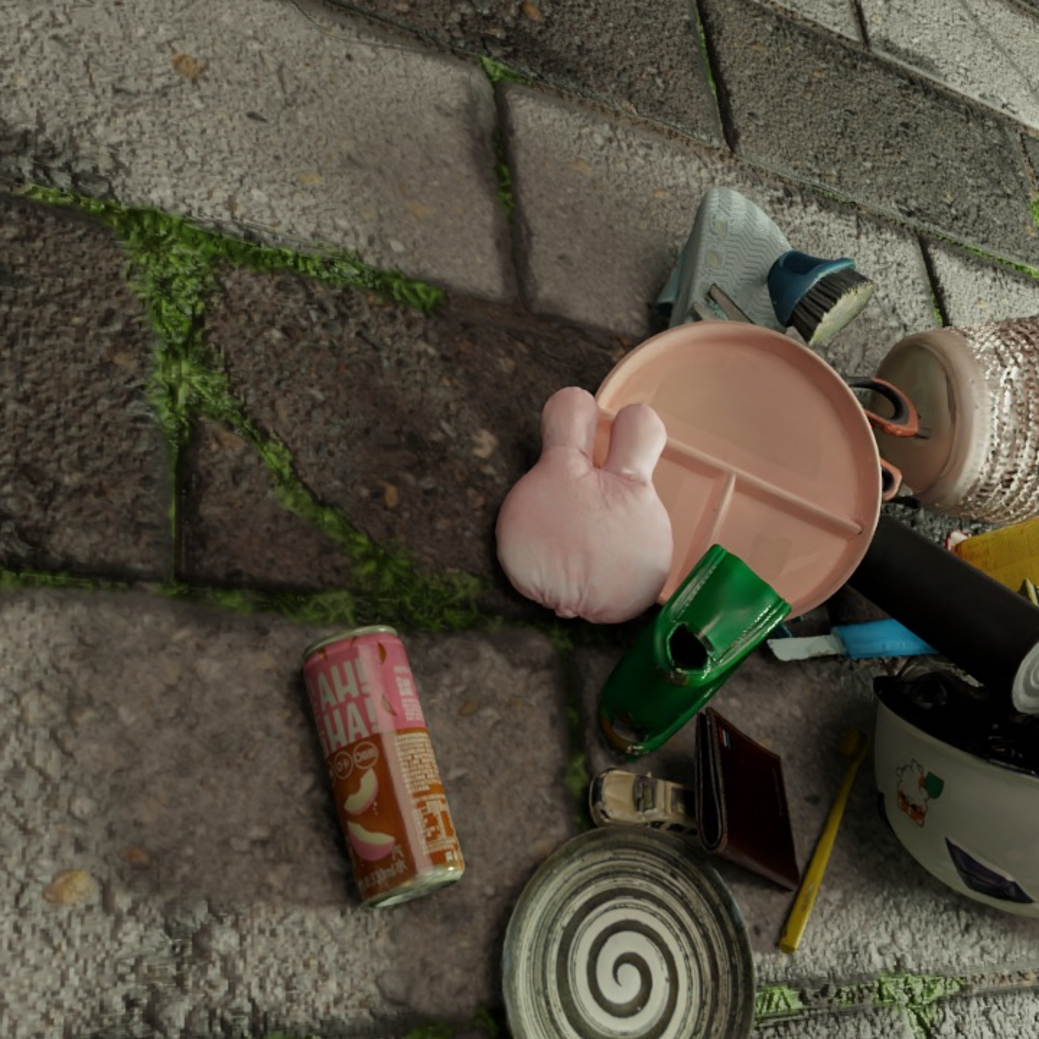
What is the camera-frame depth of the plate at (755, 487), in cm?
97.0
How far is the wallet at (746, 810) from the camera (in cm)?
87.6
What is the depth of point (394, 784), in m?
0.708
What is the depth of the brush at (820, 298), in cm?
103.8
